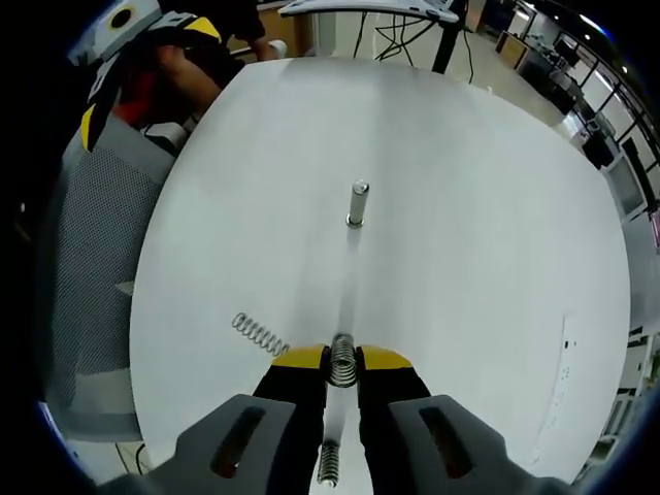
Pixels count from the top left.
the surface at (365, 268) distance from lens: 7.3 inches.
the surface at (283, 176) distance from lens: 8.4 inches.
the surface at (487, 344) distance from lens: 6.5 inches.
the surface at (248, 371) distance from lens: 6.3 inches.
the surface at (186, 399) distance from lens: 5.7 inches.
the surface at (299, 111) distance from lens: 9.6 inches.
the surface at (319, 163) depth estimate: 8.5 inches.
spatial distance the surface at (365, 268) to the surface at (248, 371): 5.5 inches.
